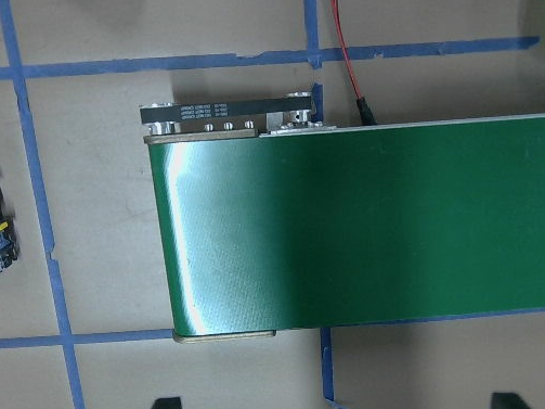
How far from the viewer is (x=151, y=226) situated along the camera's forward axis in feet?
1.453

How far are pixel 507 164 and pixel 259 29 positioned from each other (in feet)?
0.707

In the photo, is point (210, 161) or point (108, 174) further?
point (108, 174)

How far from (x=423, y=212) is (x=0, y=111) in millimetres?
346

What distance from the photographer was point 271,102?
37.1 centimetres

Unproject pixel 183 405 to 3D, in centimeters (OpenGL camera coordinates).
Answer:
(-8.6, -19.4, -48.3)

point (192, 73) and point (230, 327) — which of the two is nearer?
point (230, 327)

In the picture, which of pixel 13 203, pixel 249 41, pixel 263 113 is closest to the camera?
pixel 263 113

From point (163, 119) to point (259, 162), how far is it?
0.072 m

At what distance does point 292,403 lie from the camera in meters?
0.482

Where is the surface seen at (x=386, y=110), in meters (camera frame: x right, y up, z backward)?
(0.095, 0.078, -0.419)

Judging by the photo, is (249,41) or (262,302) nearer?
(262,302)

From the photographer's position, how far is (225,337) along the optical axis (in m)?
0.384

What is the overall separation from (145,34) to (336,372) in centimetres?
34.3

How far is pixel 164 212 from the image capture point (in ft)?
1.198

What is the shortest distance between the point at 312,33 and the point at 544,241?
240 millimetres

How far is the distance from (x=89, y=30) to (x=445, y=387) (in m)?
0.450

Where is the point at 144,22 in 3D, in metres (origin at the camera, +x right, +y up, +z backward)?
(-0.100, 0.143, -0.406)

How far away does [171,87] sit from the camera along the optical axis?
416mm

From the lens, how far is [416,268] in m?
0.371

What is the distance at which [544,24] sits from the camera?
403 mm

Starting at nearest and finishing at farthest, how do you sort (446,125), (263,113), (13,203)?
(446,125), (263,113), (13,203)

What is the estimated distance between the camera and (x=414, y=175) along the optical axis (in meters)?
0.356
